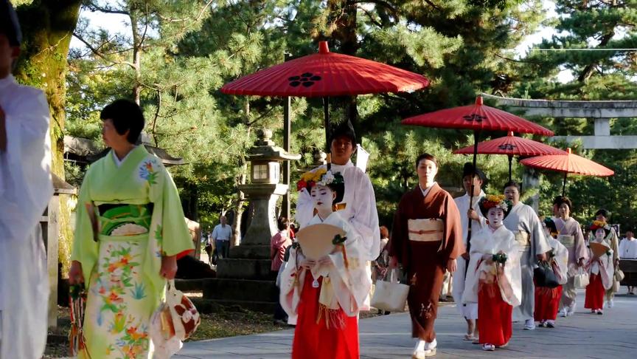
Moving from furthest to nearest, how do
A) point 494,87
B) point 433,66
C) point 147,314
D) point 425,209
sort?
1. point 494,87
2. point 433,66
3. point 425,209
4. point 147,314

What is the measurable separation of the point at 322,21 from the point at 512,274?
29.4 feet

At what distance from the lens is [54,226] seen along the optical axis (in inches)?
360

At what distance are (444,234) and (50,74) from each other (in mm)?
5615

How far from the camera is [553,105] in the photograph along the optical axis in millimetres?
30312

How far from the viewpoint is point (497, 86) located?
22.3 meters

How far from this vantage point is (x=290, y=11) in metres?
22.7

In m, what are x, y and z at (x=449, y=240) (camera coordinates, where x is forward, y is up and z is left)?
(8.73, -0.60, -1.28)

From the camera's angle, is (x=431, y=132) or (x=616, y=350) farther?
(x=431, y=132)

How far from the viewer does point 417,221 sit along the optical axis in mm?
8898

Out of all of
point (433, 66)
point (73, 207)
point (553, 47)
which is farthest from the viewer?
point (553, 47)

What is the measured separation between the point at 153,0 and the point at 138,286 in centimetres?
930

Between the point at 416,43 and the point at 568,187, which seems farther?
the point at 568,187

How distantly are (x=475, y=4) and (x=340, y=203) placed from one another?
7941 mm

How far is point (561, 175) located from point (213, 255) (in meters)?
11.8

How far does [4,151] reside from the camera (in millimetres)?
3197

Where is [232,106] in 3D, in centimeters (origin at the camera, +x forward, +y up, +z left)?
(2473, 202, 239)

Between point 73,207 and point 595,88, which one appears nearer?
point 73,207

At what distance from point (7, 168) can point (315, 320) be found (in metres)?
3.99

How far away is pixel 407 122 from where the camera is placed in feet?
33.7

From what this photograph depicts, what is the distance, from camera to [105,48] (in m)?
14.9

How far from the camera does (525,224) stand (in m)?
11.5

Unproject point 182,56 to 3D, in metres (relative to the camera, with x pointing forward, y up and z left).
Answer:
(20.64, 2.85, 3.15)
